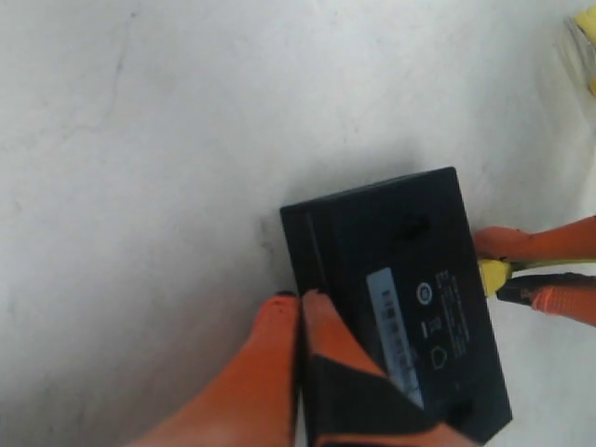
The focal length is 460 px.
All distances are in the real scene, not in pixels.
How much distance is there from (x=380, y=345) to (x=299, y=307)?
24 millimetres

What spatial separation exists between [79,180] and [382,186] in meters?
0.073

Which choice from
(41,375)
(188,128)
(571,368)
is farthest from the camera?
(571,368)

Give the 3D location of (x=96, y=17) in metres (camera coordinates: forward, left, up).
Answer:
(0.102, 0.044, 0.041)

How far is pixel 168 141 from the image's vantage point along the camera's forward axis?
0.357ft

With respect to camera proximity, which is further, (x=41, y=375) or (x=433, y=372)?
(x=433, y=372)

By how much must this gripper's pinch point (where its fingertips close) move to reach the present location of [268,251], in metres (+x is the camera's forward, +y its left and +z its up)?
(0.003, 0.009, 0.019)

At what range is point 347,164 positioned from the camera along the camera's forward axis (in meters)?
0.143

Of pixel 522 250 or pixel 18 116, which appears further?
pixel 522 250

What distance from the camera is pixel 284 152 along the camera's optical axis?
0.129 metres

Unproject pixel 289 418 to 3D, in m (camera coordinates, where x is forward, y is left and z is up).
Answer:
(0.066, 0.001, -0.031)

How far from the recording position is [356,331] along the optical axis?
11.2 centimetres

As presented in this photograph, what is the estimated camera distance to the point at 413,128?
6.46 inches

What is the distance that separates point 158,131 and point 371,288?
0.208ft

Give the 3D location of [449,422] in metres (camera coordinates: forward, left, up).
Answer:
(0.123, -0.040, -0.058)

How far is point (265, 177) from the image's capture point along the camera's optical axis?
0.124m

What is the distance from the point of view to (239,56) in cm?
12.3

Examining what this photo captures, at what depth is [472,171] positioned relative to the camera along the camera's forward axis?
18.4cm

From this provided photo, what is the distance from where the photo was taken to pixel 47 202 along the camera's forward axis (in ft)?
0.303

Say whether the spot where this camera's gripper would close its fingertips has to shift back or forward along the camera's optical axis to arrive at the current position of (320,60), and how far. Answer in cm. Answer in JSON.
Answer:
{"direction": "forward", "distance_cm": 2.1}

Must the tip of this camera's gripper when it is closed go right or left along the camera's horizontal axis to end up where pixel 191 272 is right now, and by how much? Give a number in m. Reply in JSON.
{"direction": "left", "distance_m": 0.027}

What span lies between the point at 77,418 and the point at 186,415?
1.59 inches

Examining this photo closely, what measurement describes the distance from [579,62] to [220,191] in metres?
0.238

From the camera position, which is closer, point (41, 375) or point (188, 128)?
point (41, 375)

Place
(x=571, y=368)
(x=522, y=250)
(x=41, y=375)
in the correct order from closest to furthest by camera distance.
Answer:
(x=41, y=375)
(x=522, y=250)
(x=571, y=368)

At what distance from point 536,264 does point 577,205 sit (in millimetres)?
92

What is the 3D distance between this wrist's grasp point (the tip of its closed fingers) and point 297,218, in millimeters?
28
